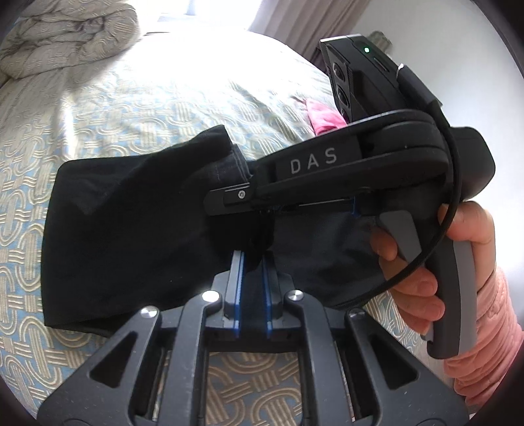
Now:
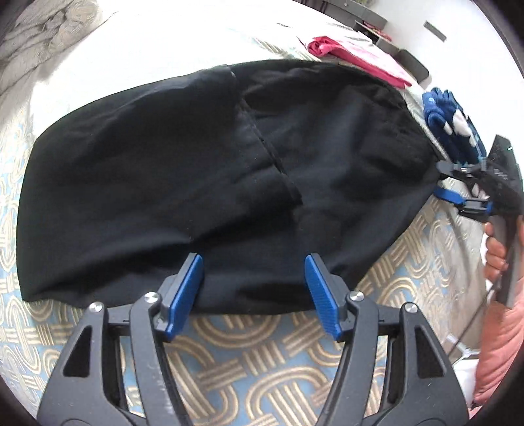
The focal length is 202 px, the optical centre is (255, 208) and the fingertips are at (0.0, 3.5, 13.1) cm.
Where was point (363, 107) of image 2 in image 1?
[347, 216]
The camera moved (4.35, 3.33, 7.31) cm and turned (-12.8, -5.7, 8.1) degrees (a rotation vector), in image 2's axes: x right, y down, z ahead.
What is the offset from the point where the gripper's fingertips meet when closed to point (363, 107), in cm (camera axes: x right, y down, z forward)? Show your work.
Match in image 1: (347, 216)
Lens distortion: too large to triangulate
Depth: about 20.0 cm
Right of the camera: about 13.3 cm
Down from the camera: about -12.4 cm
From the fingertips = (right, down, depth) - fingertips = (13.3, -12.4, 20.0) - (0.0, 3.5, 13.1) = (13.3, -15.9, 6.9) cm
Between the fingers? no
